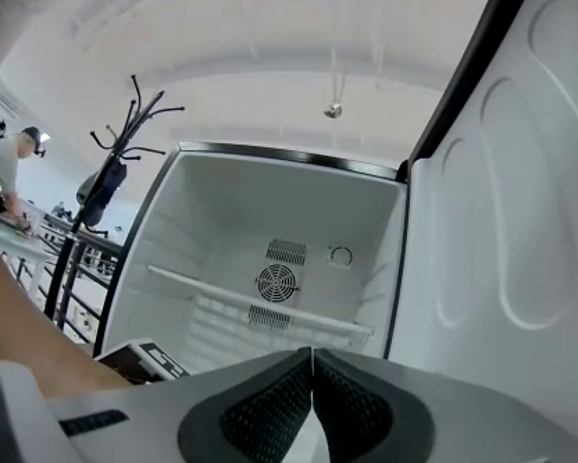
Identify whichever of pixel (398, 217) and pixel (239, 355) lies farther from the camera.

Pixel (239, 355).

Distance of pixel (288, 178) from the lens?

About 14.3 inches.

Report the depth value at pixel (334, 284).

About 16.8 inches.

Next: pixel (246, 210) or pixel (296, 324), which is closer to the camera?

Pixel (296, 324).

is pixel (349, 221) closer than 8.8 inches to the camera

No.

